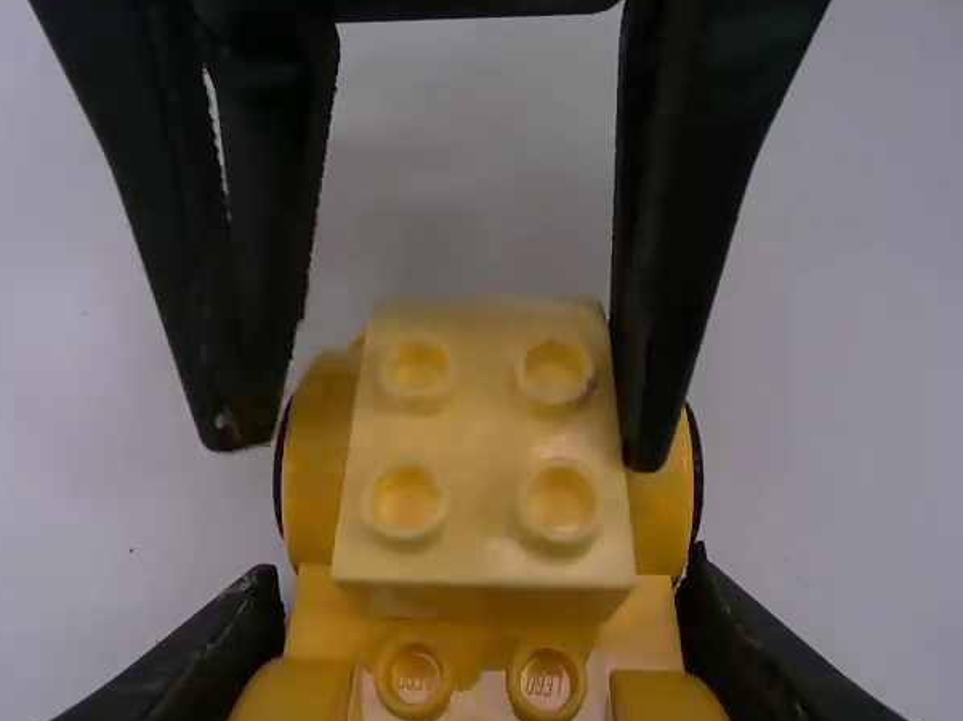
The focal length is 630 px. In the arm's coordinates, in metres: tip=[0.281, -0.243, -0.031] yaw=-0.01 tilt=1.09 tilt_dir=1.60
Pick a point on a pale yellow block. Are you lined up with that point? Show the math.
Pale yellow block: pixel (483, 526)
Going straight down, the gripper lands at: (467, 603)
Gap right in the picture ≈ 0.005 m
Gap up in the picture ≈ -0.001 m
Picture right, in the arm's axes = (cos(yaw), sin(yaw)) = (cos(-0.01), sin(-0.01)) = (1.000, -0.010)
Picture up, in the arm's axes = (-sin(yaw), cos(yaw)) = (0.010, 1.000)
Move = gap right × picture right + gap up × picture up = 0.005 × (1.000, -0.010) + (-0.001) × (0.010, 1.000) = (0.005, -0.001) m
New position = tip + move = (0.281, -0.243) + (0.005, -0.001) = (0.286, -0.244) m
Distance to move = √(0.005² + (-0.001)²) = 0.005 m
Lined up (within 0.02 m)? 0.005 < 0.02, so yes
